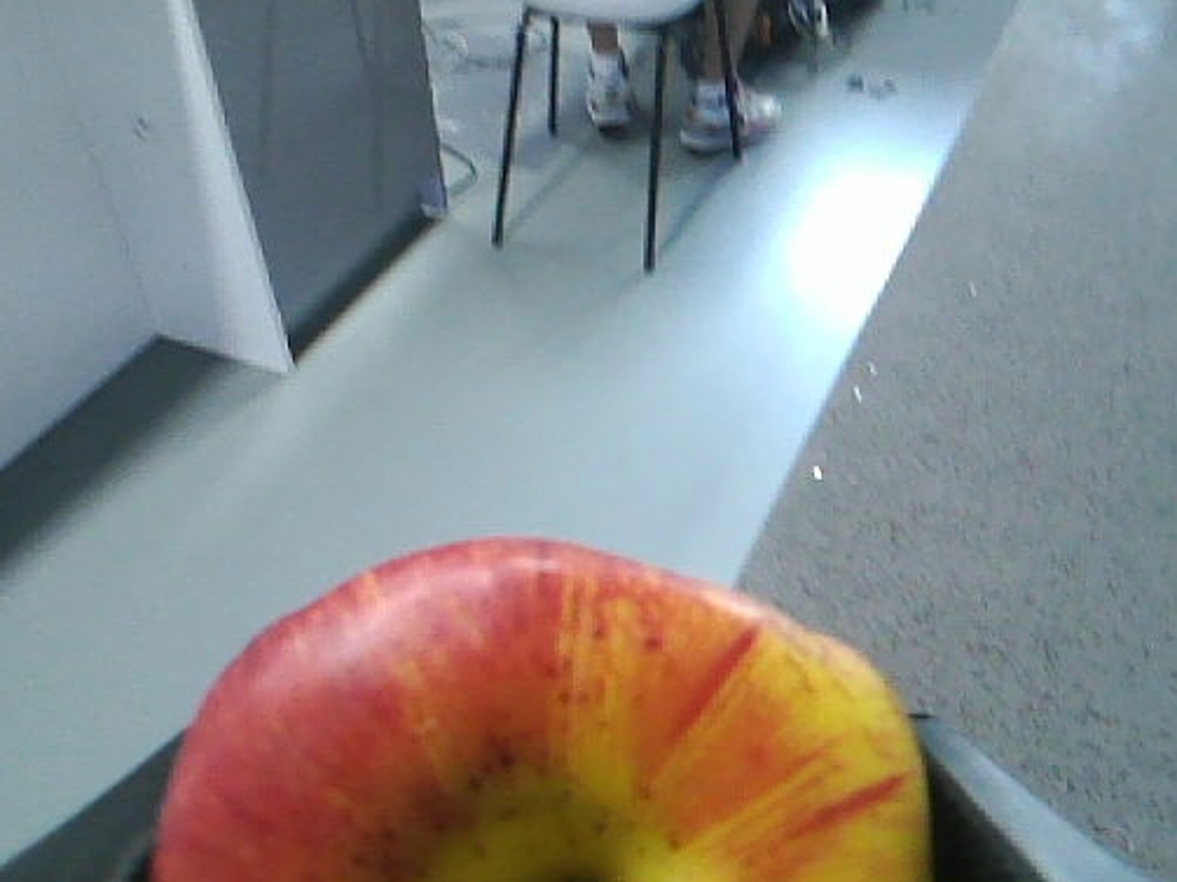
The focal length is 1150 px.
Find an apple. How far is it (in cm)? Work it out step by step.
Pixel: (537, 822)
Edge pixels: (162, 820), (925, 820)
Size in pixels = 925 − 162 = 763 px
Actual size ≈ 6.0 cm
Distance from the camera = focal length × actual size ÷ size in pixels = 1150 × 6.0 ÷ 763 = 9.0 cm
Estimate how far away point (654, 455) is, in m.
2.017
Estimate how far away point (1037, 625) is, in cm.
66.0
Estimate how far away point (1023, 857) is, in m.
0.086
